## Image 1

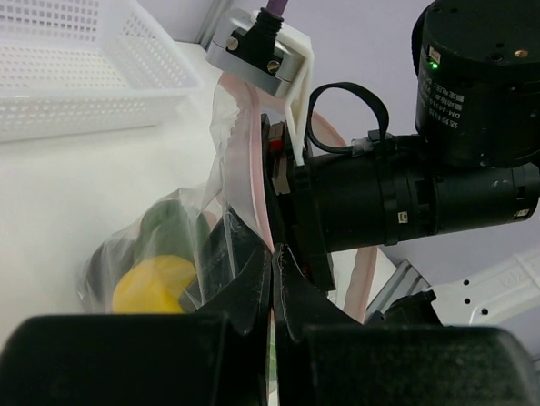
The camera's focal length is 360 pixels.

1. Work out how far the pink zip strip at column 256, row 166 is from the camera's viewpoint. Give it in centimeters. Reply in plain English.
Along the camera's viewing axis, the pink zip strip at column 256, row 166 is 15.8 cm out.
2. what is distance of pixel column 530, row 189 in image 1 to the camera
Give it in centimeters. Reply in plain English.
The distance between the lens and pixel column 530, row 189 in image 1 is 16.6 cm.
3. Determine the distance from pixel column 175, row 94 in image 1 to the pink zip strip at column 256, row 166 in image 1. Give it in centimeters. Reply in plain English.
The estimated distance from the pink zip strip at column 256, row 166 in image 1 to pixel column 175, row 94 in image 1 is 38.3 cm.
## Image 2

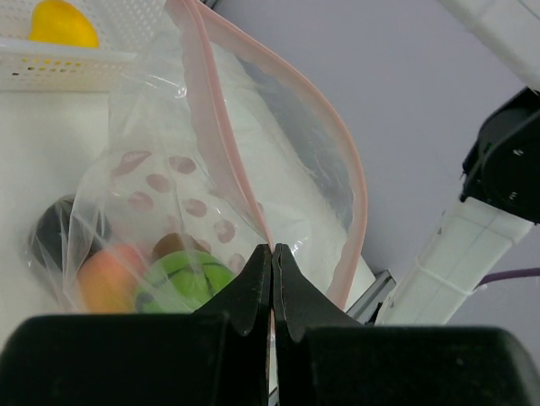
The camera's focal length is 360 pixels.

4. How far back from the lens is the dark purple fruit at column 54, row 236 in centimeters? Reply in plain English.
The distance between the lens and the dark purple fruit at column 54, row 236 is 30.6 cm.
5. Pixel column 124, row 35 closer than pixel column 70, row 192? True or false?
False.
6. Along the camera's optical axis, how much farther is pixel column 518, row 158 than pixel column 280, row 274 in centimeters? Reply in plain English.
Subtracting the depth of pixel column 280, row 274 from that of pixel column 518, row 158 gives 12.8 cm.
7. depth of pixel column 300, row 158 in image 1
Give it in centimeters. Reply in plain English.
Pixel column 300, row 158 in image 1 is at a depth of 17.1 cm.
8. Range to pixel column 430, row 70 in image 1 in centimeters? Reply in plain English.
Pixel column 430, row 70 in image 1 lies at roughly 13.4 cm from the camera.
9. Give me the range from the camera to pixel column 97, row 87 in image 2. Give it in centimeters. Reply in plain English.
Seen from the camera, pixel column 97, row 87 in image 2 lies at a depth of 45.5 cm.
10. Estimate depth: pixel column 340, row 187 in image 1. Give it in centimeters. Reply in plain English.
Seen from the camera, pixel column 340, row 187 in image 1 lies at a depth of 17.9 cm.
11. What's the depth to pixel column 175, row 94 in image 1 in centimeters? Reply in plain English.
Seen from the camera, pixel column 175, row 94 in image 1 lies at a depth of 49.5 cm.
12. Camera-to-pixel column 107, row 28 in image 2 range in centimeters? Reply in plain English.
Pixel column 107, row 28 in image 2 lies at roughly 54.4 cm from the camera.
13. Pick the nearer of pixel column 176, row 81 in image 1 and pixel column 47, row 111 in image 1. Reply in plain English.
Measured from the camera, the closer of pixel column 176, row 81 in image 1 and pixel column 47, row 111 in image 1 is pixel column 47, row 111 in image 1.
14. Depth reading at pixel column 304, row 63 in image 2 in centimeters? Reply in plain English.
The depth of pixel column 304, row 63 in image 2 is 73.1 cm.
